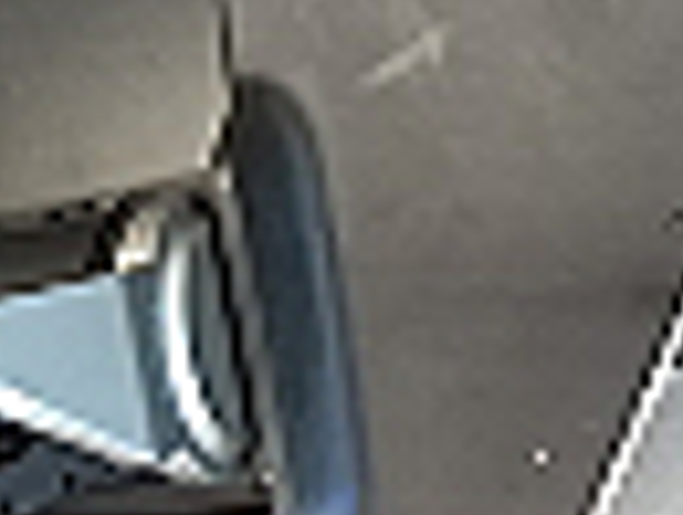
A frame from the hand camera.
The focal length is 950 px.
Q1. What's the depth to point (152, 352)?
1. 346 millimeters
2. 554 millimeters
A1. 1. 346 millimeters

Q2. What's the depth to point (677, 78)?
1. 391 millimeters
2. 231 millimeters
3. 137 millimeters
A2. 1. 391 millimeters

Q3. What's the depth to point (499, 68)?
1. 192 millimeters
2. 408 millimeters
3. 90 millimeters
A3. 2. 408 millimeters

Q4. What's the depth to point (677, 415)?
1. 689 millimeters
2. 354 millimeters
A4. 1. 689 millimeters

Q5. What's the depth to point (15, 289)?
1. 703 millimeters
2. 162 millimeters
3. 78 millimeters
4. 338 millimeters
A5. 4. 338 millimeters

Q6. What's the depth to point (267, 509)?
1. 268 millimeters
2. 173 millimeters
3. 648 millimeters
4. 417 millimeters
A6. 4. 417 millimeters

